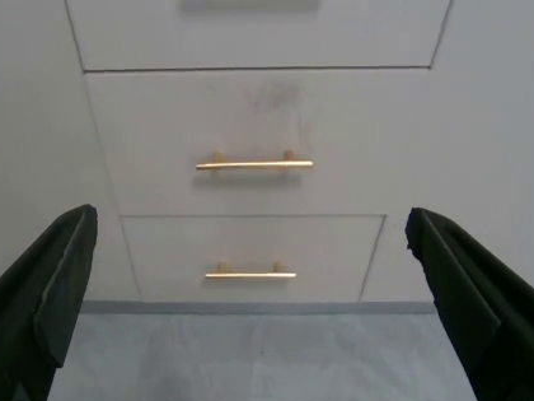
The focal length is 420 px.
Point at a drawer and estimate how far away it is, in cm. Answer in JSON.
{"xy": [321, 247], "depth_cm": 70.0}
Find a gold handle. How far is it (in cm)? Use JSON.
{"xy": [290, 163], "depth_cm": 56.4}
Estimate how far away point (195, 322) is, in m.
0.800
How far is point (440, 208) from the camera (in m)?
0.635
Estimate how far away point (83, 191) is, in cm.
62.0
